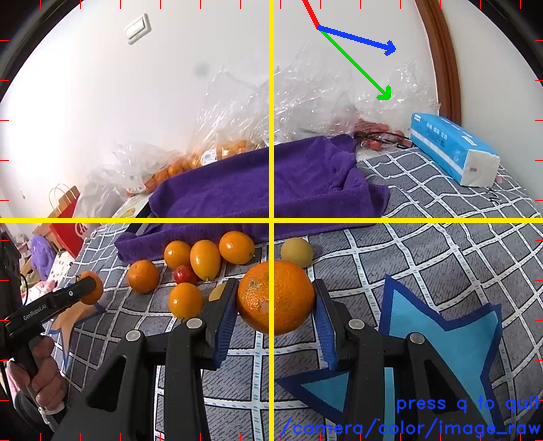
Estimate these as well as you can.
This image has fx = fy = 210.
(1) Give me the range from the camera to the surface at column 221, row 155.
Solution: 43.3cm
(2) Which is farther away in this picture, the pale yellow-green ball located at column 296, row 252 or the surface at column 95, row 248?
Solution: The surface at column 95, row 248
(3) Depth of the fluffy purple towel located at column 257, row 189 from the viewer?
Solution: 30.2cm
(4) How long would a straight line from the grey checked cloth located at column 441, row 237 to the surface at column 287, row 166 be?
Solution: 26.2cm
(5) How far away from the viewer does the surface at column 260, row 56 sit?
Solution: 37.4cm
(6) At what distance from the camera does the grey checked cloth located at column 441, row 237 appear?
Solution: 14.0cm
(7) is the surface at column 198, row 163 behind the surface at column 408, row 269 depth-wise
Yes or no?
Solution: Yes
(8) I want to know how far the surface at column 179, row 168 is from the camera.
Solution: 49.4cm
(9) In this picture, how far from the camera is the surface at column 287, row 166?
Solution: 33.9cm
